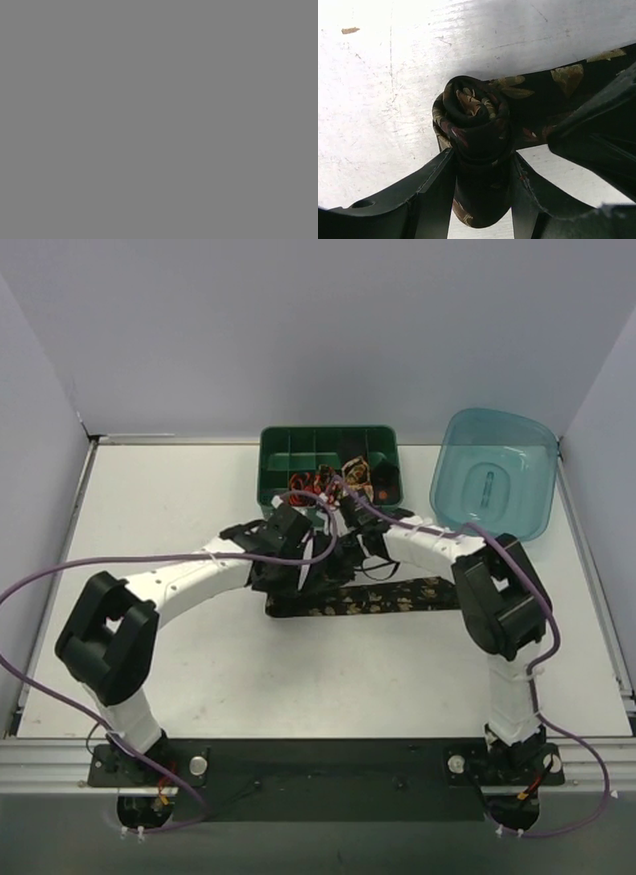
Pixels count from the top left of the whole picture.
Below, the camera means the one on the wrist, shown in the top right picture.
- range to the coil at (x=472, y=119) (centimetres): 14.1
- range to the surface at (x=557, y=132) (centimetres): 13.0
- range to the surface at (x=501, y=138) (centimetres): 13.6
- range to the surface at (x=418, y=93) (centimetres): 19.6
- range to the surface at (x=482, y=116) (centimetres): 14.1
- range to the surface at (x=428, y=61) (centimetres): 18.7
